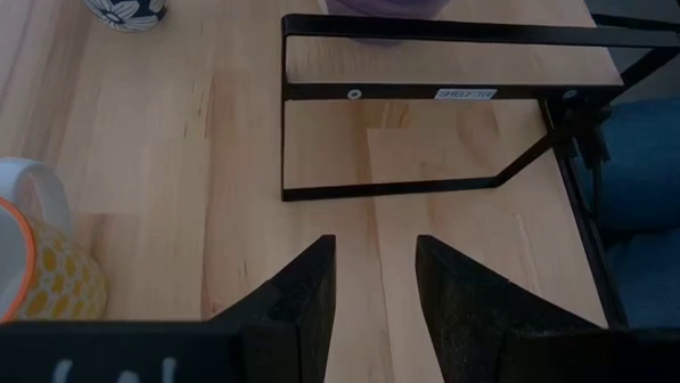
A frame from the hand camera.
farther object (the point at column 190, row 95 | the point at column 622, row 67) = point at column 190, row 95
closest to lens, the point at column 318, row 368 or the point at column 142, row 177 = point at column 318, row 368
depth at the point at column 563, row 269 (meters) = 0.327
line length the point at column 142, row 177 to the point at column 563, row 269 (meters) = 0.371
